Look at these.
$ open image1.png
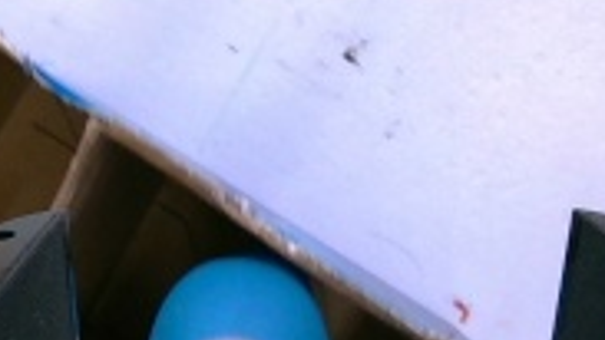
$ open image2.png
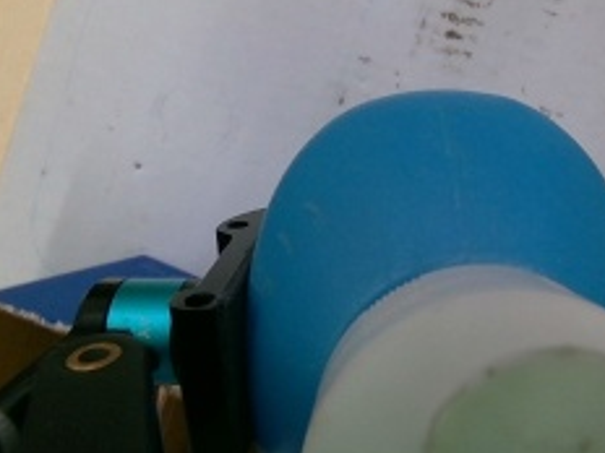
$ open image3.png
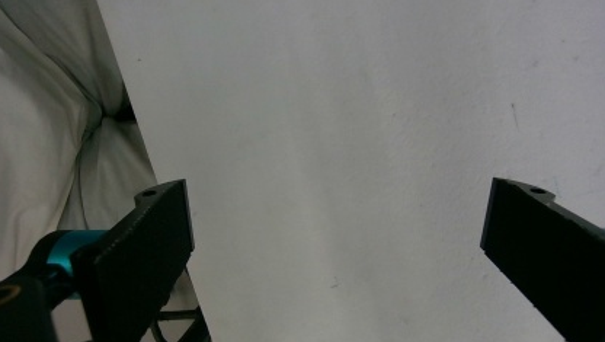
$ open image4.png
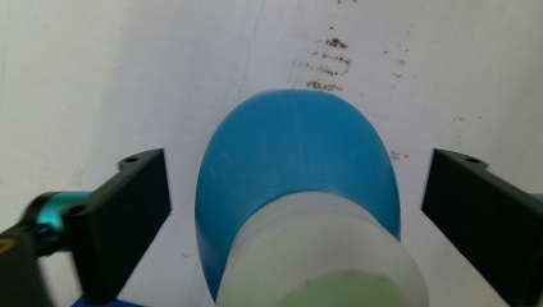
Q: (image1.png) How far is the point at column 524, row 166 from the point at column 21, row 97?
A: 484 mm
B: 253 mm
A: B
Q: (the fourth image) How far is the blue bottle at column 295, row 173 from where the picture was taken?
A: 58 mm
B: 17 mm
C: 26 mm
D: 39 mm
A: A
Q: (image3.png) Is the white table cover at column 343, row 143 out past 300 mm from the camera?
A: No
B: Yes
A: A
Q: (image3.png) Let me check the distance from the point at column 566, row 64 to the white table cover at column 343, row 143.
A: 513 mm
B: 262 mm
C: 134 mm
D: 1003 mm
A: C
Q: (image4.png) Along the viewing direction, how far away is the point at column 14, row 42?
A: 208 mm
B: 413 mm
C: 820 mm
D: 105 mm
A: A
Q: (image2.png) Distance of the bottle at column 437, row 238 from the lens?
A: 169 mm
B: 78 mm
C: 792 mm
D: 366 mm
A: B
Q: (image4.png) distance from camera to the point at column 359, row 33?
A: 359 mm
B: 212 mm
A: B
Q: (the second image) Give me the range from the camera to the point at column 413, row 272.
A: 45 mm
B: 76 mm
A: B
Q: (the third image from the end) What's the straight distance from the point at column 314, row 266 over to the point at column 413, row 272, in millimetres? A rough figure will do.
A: 16 mm
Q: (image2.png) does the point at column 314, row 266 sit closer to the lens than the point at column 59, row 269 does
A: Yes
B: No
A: A
